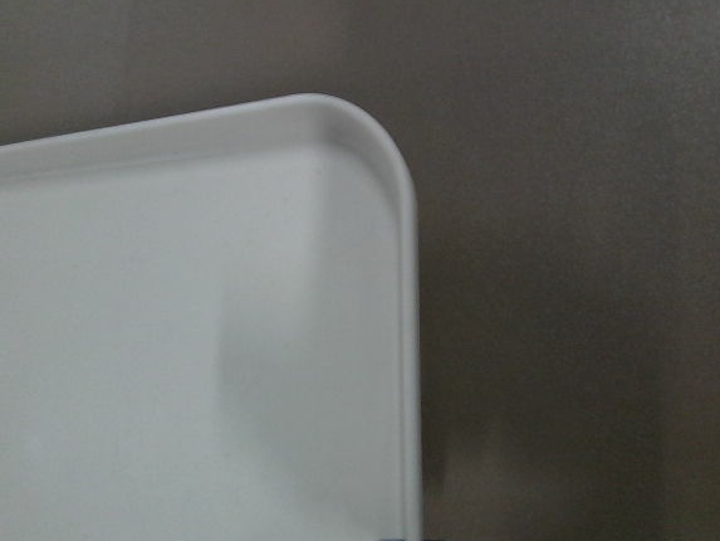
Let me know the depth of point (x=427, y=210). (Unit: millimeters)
200 mm
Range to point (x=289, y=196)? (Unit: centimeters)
21 cm
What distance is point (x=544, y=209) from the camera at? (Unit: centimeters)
19 cm
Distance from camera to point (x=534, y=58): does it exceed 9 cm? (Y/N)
Y
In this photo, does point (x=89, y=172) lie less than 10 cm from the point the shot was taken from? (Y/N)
N
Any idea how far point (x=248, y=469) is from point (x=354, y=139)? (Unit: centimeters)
12 cm
